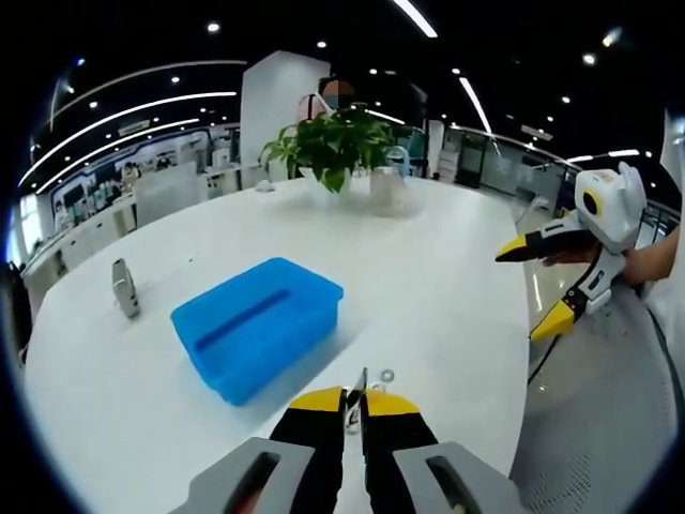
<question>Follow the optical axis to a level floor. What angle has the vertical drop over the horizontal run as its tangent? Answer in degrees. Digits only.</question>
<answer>29</answer>
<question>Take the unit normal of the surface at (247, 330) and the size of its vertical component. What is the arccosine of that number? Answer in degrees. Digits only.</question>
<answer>2</answer>
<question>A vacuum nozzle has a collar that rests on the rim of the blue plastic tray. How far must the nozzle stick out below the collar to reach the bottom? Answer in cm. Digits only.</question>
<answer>5.1</answer>
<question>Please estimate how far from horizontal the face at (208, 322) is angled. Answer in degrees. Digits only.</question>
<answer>81</answer>
